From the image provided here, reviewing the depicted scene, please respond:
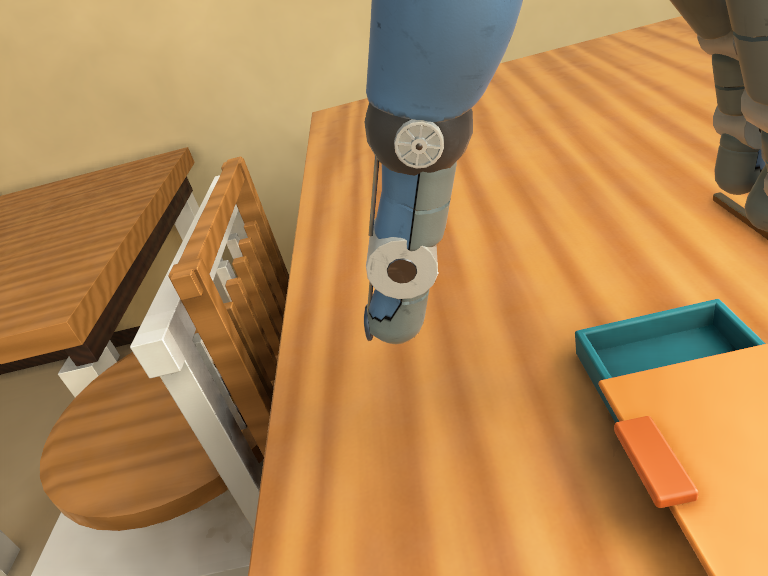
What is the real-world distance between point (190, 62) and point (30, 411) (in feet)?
4.860

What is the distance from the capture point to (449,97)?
176 millimetres

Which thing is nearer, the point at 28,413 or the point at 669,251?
the point at 669,251

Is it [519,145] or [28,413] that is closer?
[519,145]

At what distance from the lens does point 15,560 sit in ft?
5.273

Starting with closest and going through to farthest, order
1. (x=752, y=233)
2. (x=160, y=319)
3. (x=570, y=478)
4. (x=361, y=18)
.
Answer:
(x=570, y=478) < (x=752, y=233) < (x=160, y=319) < (x=361, y=18)

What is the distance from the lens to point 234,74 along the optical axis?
1.882 metres

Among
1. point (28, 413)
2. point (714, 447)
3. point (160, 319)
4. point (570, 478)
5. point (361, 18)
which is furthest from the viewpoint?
point (28, 413)

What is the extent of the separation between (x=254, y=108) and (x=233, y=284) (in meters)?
1.361

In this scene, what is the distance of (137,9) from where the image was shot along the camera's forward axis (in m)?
1.759

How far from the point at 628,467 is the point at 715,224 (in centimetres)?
27.9

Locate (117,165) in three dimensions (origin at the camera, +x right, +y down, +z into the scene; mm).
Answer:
(-944, -434, 1984)

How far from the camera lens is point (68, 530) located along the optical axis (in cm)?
100.8

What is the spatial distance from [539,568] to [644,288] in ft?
0.815

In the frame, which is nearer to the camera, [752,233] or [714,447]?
[714,447]

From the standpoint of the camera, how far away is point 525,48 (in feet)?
6.241

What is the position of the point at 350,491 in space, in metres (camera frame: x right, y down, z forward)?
(-0.021, 0.127, 0.348)

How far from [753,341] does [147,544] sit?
3.126 ft

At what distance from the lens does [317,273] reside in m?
0.584

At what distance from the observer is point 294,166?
2.067 meters

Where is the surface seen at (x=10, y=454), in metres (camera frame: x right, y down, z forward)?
(-1.339, 0.597, 2.008)

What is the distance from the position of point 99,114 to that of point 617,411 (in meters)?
2.058

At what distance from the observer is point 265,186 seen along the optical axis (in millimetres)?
2101
